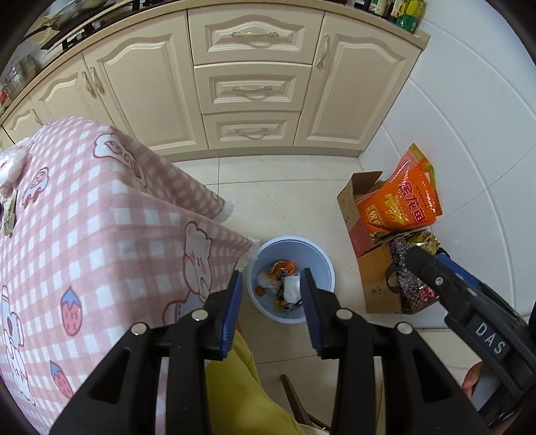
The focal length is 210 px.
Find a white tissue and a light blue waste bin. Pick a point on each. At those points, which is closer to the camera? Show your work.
White tissue: pixel (290, 288), depth: about 70.1 cm
Light blue waste bin: pixel (322, 268), depth: about 60.2 cm
Comparison: 60.2 < 70.1
Closer to the camera: light blue waste bin
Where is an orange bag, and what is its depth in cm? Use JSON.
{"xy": [402, 204], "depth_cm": 65.5}
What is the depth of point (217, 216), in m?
0.422
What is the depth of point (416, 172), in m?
0.602
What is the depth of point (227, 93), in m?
0.638
